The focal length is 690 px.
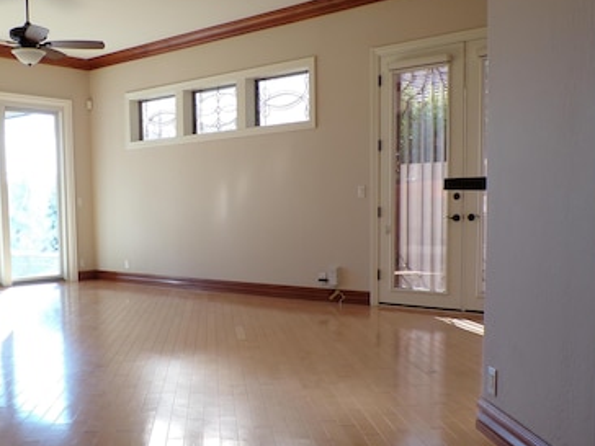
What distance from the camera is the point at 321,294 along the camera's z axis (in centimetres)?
785

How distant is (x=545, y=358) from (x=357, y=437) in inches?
37.3

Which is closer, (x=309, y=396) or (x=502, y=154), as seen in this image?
(x=502, y=154)

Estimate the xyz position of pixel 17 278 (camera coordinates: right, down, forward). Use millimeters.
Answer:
(-4024, 792, 9596)

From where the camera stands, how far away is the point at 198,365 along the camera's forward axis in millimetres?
4575

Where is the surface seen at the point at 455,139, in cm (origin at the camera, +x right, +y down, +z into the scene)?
(151, -79, 688)

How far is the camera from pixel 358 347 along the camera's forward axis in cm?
525

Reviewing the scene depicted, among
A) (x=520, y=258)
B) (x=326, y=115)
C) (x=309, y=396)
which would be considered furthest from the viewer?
(x=326, y=115)

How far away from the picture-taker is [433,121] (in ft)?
23.2

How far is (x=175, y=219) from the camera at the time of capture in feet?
30.5

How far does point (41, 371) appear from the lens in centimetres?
438

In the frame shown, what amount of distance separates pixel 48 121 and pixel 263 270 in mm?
4172

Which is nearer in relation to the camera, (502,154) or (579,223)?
(579,223)

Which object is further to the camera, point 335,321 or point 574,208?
point 335,321

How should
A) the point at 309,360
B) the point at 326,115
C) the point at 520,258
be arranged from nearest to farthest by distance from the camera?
1. the point at 520,258
2. the point at 309,360
3. the point at 326,115

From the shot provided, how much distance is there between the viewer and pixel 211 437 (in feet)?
10.0

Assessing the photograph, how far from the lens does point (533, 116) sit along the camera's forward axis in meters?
2.74

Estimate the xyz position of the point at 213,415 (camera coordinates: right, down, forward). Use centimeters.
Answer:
(-43, 98, 339)

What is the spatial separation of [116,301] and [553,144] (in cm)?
631

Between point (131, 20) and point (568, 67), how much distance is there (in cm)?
672

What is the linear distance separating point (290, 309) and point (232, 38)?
355cm

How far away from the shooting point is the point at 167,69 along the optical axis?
9.39 metres

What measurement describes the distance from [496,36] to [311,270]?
508cm
